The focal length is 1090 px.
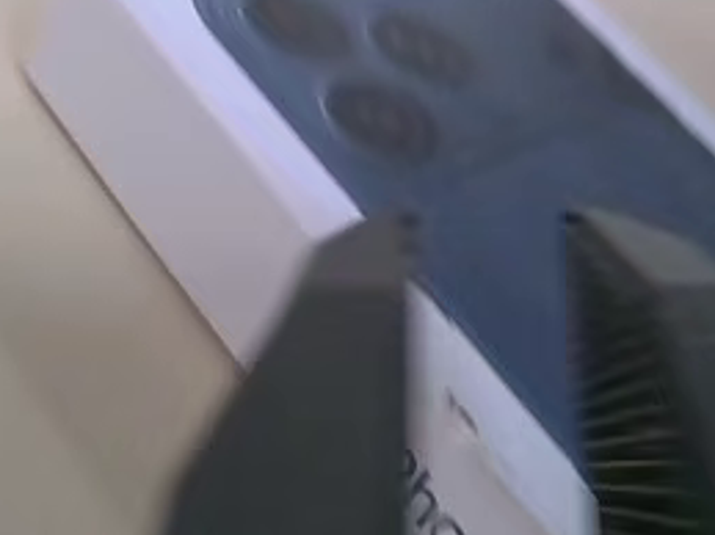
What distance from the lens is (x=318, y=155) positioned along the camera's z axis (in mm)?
143

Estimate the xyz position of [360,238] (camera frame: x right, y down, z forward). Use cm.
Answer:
(0.0, -0.3, 9.0)

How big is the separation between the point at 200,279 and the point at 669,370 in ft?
0.307

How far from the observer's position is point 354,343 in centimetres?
7.5

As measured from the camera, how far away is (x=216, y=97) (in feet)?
0.469

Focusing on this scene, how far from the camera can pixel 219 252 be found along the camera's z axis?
5.90 inches

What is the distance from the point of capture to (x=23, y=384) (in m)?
0.143

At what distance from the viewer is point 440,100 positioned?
16.0 centimetres

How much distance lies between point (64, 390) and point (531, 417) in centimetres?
6.1

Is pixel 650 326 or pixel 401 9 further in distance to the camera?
pixel 401 9

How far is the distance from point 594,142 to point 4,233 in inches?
3.57

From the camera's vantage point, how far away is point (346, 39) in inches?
6.36

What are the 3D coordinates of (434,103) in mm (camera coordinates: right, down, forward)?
(12, -24, 159)

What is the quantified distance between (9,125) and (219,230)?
4.3cm

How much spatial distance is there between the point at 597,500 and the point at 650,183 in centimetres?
9.7

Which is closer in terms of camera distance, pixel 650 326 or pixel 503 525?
pixel 650 326

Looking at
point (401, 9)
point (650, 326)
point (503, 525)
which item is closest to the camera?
point (650, 326)

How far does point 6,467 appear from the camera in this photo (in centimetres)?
13.6

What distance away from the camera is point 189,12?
151 mm

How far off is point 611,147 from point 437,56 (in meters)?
0.032

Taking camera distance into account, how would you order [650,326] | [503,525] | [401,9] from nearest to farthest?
[650,326] → [503,525] → [401,9]

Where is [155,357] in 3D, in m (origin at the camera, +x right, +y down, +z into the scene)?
(-0.028, 0.012, 0.153)
